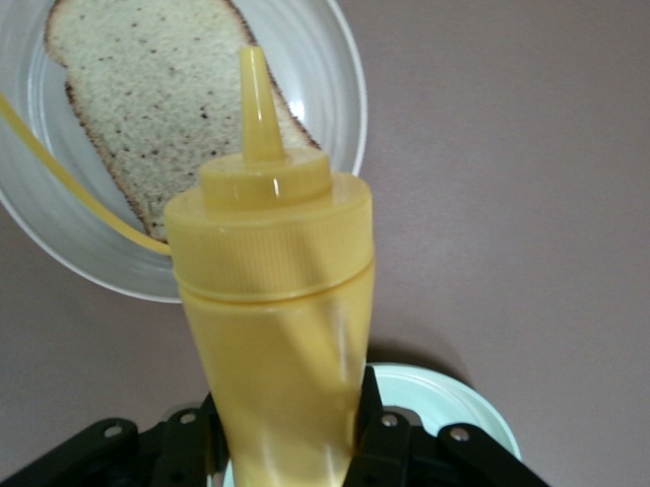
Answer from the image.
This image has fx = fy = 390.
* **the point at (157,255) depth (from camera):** 9.1 inches
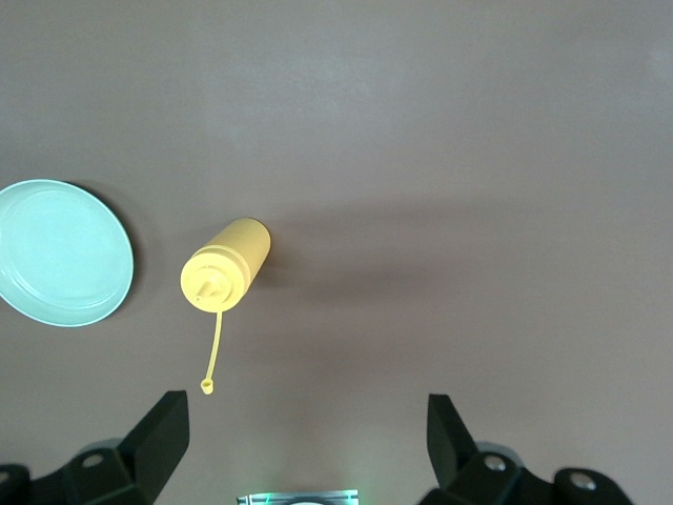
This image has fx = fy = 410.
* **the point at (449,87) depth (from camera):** 19.5 inches
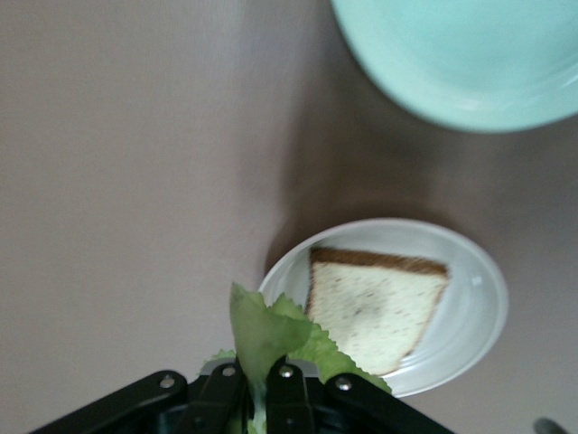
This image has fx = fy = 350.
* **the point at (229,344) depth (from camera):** 13.3 inches
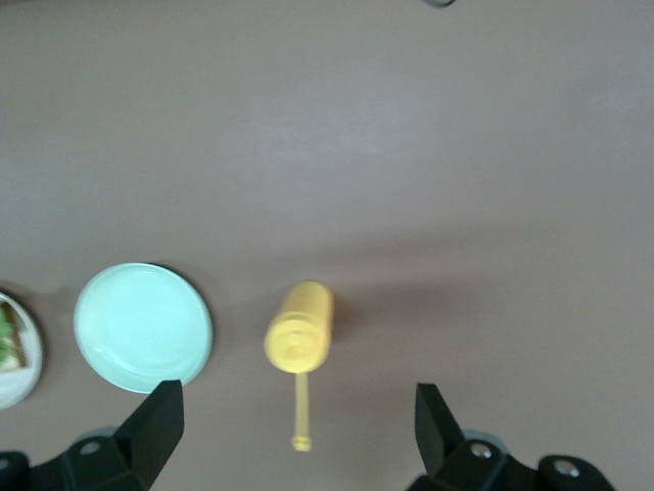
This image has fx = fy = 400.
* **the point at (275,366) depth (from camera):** 23.7 inches
